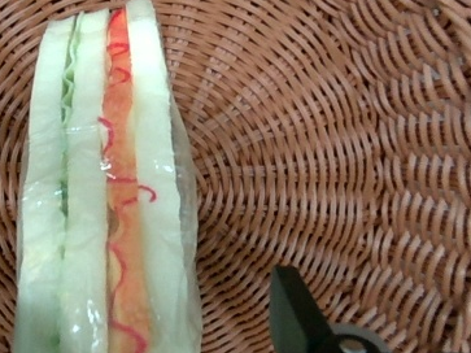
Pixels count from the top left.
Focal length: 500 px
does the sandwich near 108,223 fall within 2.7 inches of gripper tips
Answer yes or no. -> Yes
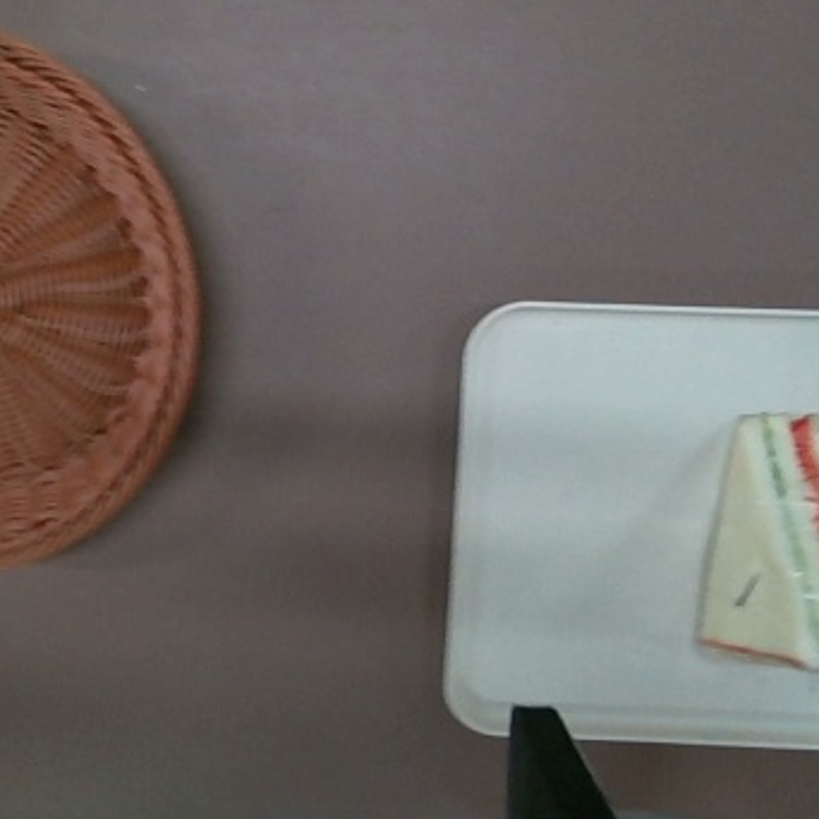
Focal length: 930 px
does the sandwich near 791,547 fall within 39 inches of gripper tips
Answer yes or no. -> Yes
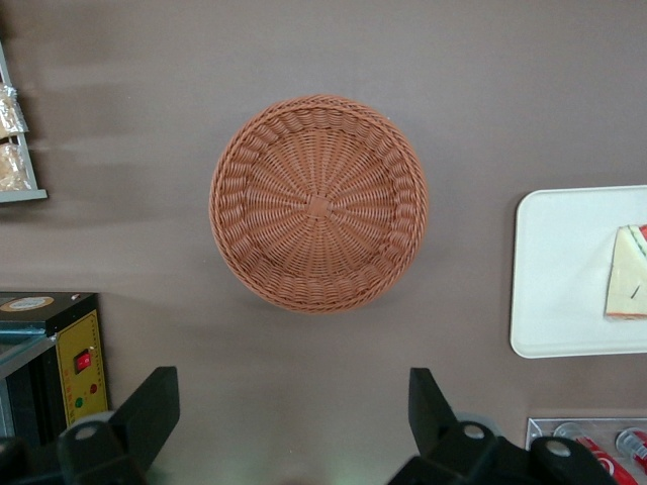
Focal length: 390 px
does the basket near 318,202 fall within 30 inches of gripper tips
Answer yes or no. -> Yes
